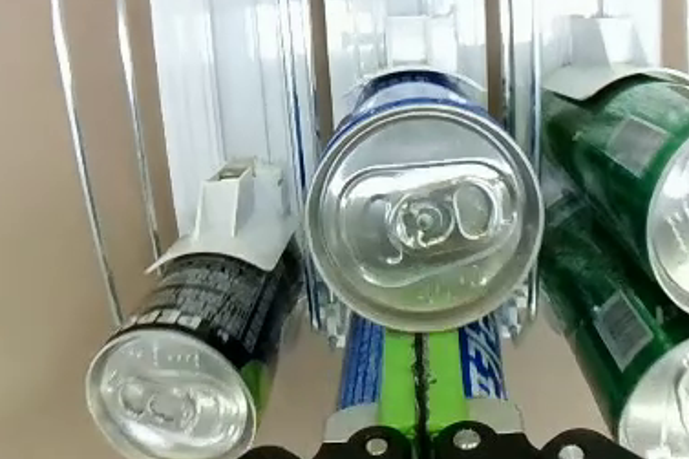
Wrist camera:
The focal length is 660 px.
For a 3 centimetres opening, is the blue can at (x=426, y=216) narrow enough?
no
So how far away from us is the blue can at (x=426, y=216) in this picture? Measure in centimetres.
approx. 13.9 centimetres
